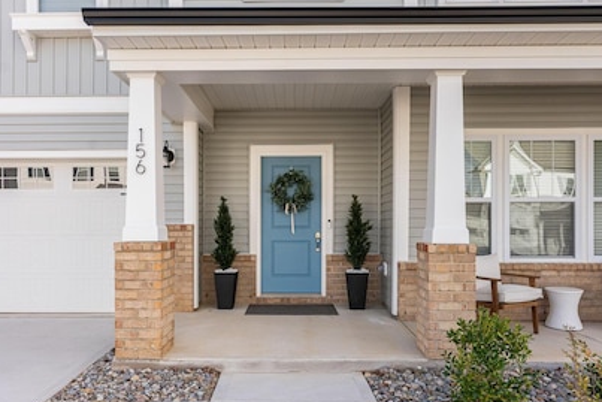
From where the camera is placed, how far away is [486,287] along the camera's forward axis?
5.52m

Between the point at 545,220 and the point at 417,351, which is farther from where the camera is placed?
the point at 545,220

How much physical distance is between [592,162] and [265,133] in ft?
13.8

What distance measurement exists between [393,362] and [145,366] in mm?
2179

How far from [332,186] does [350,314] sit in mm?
1822

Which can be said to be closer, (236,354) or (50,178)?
(236,354)

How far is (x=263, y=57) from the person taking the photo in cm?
433

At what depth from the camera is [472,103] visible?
613 cm

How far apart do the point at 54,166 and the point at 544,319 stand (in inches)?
259

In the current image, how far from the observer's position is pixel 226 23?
159 inches

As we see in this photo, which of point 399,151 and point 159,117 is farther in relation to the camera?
point 399,151

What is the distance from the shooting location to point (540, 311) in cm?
597

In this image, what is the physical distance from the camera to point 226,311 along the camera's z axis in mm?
6343

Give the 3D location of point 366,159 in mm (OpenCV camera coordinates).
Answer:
(921, -585, 6935)

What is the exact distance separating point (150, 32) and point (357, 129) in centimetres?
355

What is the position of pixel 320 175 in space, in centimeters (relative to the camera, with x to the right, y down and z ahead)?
(27, -36, 695)

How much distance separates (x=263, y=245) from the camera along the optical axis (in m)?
6.93

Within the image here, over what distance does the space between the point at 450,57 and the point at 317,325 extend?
3.14 m

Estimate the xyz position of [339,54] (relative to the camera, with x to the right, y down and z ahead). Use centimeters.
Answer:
(34, -127, 431)

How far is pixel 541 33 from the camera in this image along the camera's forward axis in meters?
4.14

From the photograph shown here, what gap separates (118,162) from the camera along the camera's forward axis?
257 inches
